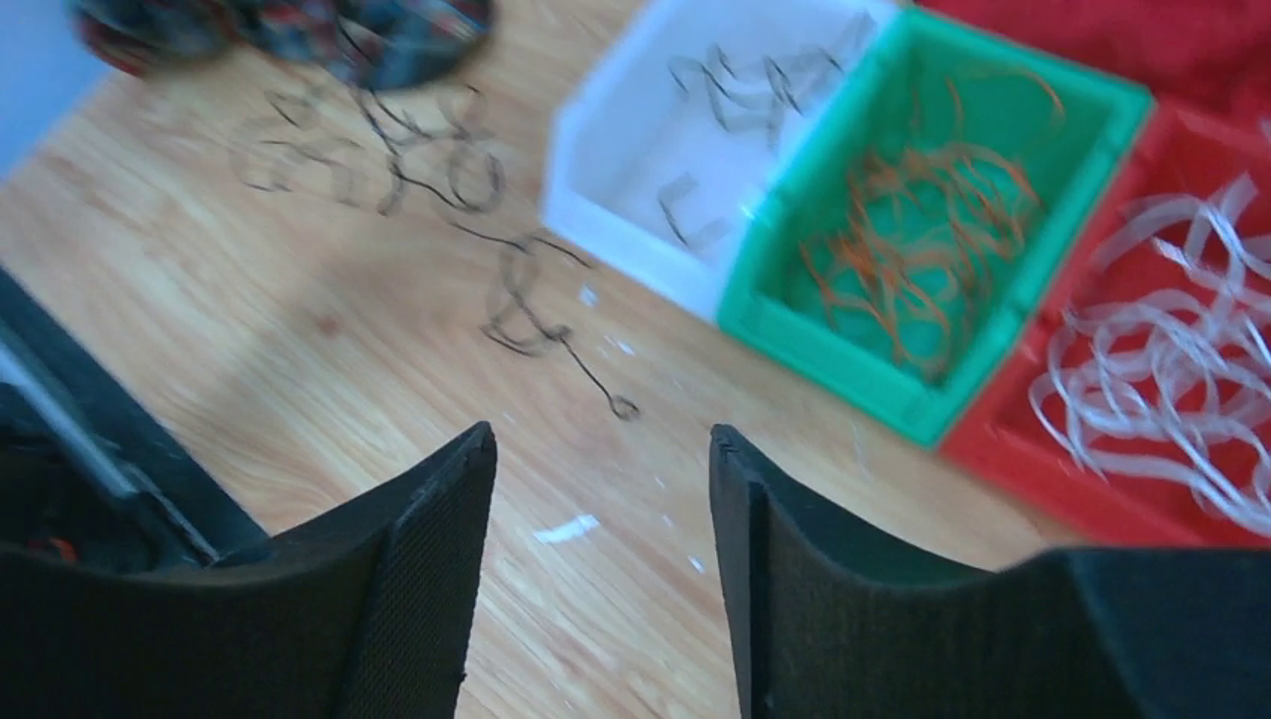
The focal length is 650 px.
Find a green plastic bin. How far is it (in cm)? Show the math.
Position in the image: (928, 51)
Edge pixels: (822, 384), (1022, 46)
Size in the image = sqrt((1022 - 822)^2 + (384 - 46)^2) = 393 px
Physical size ≈ 18.4 cm
Depth = focal length * physical size / size in the image = 650 * 18.4 / 393 = 30.4 cm
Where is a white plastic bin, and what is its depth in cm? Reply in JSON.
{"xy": [651, 168], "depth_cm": 40.5}
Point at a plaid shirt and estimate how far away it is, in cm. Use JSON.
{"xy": [417, 36], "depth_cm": 45.3}
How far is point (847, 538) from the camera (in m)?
0.082
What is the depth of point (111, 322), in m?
0.451
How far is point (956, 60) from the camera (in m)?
0.314
